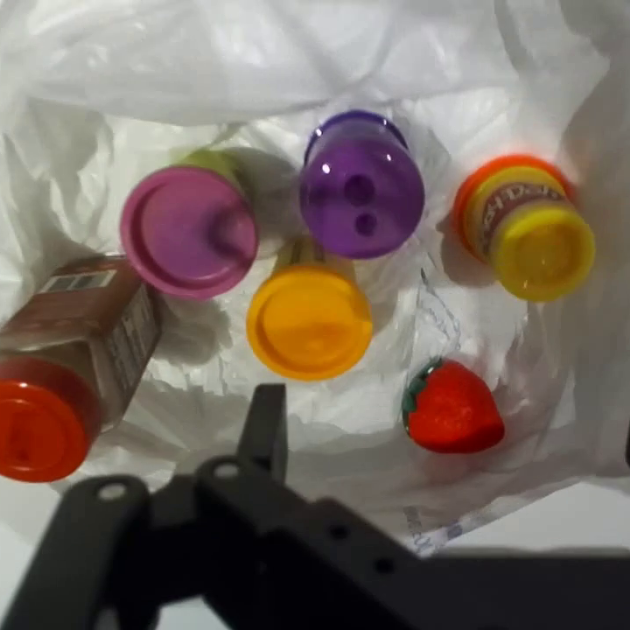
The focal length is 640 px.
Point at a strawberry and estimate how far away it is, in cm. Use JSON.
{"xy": [455, 409], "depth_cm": 29.9}
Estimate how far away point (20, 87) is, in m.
0.222
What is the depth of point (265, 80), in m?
0.231
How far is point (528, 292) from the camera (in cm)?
24.9
